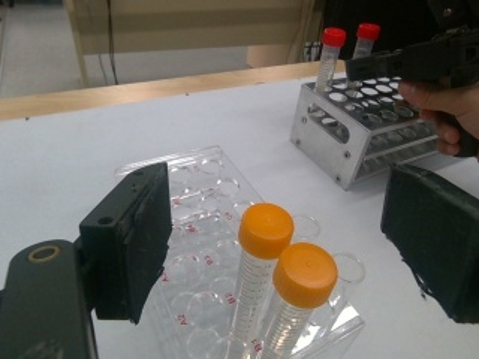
With y pointing up, when moving the mouse from the red cap at 333,33 to the orange cap at 304,274, is the vertical offset positive or negative? negative
In a camera coordinate system whose z axis points into the scene, would the red cap at 333,33 sit at a lower z than the orange cap at 304,274? no
Suppose a depth sensor read the red cap at 333,33 as exactly as far away as the orange cap at 304,274, and the reading for the orange cap at 304,274 was accurate. Was the reading for the red cap at 333,33 too low or too high? too low
